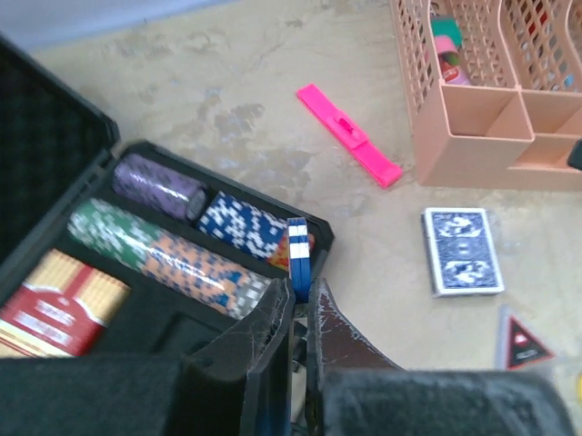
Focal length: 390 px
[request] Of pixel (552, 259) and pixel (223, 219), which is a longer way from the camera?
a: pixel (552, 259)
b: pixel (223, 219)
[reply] a
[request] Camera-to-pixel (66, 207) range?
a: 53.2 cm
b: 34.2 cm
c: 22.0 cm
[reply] b
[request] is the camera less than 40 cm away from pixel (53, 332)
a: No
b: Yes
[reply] b
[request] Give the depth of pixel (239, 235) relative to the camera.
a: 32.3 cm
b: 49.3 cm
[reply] a
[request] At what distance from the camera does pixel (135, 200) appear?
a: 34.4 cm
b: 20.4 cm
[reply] a
